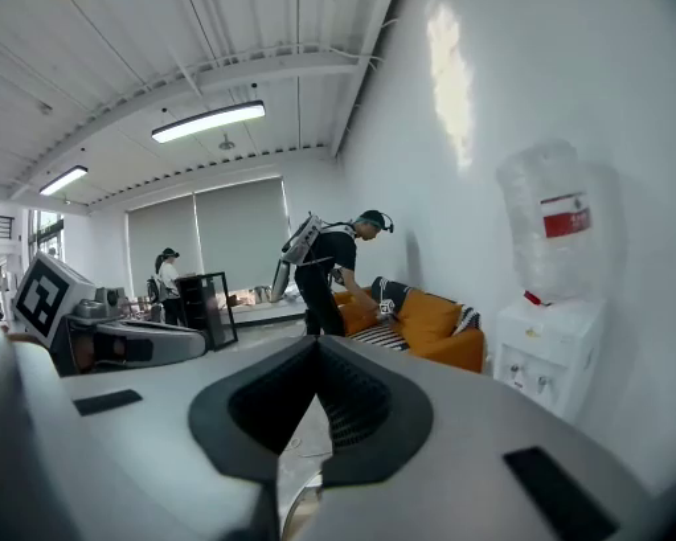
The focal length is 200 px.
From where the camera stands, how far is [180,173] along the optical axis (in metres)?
2.71

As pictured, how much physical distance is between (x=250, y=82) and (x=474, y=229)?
6.806ft

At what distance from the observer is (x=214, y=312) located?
2466mm

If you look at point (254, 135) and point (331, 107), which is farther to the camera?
point (254, 135)

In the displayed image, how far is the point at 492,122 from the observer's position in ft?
2.05

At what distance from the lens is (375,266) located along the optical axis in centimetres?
273.9

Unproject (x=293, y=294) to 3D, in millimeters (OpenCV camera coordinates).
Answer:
(-763, 417, 3368)

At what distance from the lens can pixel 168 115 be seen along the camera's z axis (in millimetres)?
1330

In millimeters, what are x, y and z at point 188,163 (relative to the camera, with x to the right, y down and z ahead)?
(-2482, -1705, 2471)

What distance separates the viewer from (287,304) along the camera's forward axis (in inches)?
132.20

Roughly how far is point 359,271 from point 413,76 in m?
2.98

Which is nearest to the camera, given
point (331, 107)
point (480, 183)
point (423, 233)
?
point (480, 183)

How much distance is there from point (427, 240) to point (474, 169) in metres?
0.66

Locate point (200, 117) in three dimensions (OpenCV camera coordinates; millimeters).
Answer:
(-1240, -1346, 1220)

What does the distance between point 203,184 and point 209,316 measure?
92.57 inches

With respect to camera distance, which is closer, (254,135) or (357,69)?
(357,69)

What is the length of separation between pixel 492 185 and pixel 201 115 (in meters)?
2.25

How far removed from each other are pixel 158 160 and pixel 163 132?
4.845 feet

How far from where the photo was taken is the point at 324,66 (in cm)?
118.1

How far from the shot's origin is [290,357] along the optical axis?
8.8 cm

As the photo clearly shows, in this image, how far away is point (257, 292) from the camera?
10.655 feet

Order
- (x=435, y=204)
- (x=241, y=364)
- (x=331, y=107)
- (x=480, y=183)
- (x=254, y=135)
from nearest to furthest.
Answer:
(x=241, y=364), (x=480, y=183), (x=435, y=204), (x=331, y=107), (x=254, y=135)

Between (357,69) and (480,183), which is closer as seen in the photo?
(480,183)
